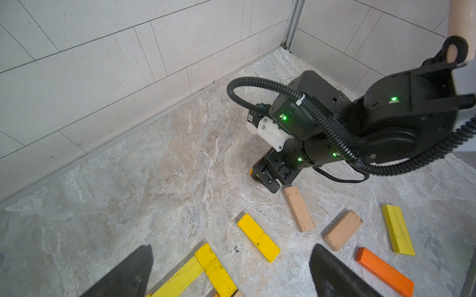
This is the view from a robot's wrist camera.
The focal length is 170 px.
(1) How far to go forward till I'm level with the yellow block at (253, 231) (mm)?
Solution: Roughly 165 mm ahead of the tips.
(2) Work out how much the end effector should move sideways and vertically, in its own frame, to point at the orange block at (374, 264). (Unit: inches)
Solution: The in-plane displacement from the gripper axis to the orange block at (374, 264) amounts to 10.8 in right and 8.9 in down.
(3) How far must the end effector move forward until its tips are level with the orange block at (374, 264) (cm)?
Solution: Roughly 13.1 cm ahead of the tips.
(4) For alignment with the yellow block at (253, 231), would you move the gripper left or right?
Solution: I'd say right.
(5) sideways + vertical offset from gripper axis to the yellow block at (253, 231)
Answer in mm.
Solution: It's 44 mm right and 183 mm down in the gripper's frame.
